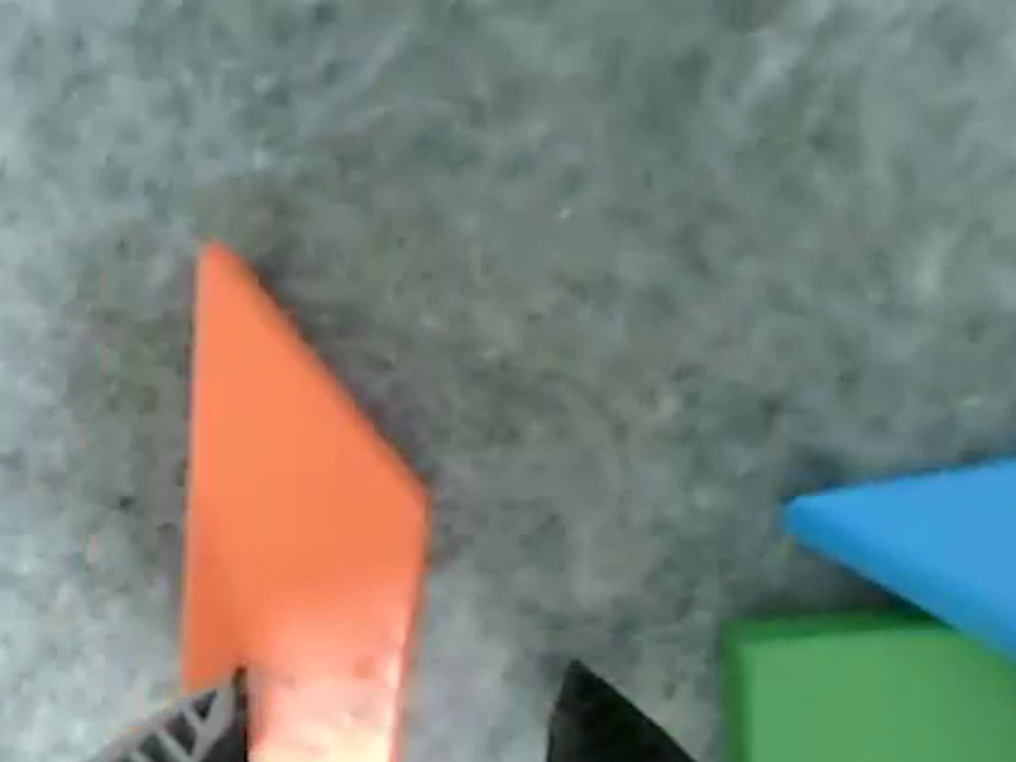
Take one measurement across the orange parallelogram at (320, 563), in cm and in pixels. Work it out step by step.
Actual span ~ 2.6 cm
Edge pixels: (185, 558), (424, 568)
Span in the image = sqrt((424 - 185)**2 + (568 - 558)**2) = 239 px
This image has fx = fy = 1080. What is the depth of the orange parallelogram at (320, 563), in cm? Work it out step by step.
Depth = focal length * actual span / span in the image = 1080 * 2.6 / 239 = 11.7 cm
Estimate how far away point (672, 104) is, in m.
0.10
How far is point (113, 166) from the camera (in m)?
0.11
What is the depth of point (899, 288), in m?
0.11
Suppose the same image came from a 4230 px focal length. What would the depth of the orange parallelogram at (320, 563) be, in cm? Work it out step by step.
Depth = focal length * actual span / span in the image = 4230 * 2.6 / 239 = 46.0 cm
